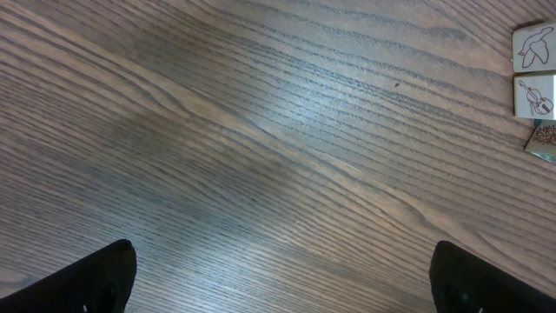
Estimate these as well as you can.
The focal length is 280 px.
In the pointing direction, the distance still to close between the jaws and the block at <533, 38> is 13.2 centimeters.
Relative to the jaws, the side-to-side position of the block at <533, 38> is 17.0 centimeters right.
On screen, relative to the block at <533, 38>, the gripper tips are lower.
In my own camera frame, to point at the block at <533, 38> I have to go up.
